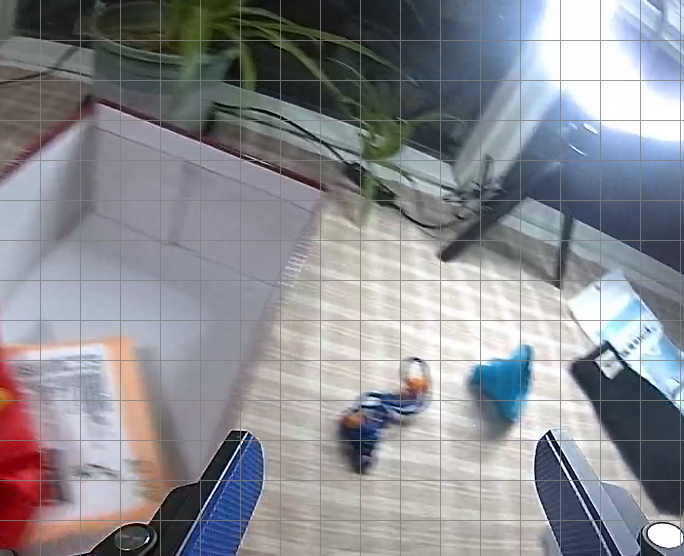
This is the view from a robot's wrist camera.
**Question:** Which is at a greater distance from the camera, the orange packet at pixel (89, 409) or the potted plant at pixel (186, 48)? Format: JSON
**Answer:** {"result": "potted plant"}

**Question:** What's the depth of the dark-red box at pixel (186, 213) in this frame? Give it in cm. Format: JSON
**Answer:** {"result_cm": 35.9}

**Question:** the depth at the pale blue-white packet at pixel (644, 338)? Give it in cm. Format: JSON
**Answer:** {"result_cm": 50.3}

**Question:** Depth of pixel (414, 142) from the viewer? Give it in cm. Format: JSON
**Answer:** {"result_cm": 61.8}

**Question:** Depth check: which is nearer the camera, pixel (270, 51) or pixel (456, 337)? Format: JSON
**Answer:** {"result": "pixel (456, 337)"}

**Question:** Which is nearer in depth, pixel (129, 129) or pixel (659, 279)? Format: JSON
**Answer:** {"result": "pixel (129, 129)"}

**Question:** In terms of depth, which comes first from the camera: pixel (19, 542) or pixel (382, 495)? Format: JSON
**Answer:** {"result": "pixel (19, 542)"}

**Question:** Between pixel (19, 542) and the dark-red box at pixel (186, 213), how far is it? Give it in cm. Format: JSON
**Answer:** {"result_cm": 25.9}

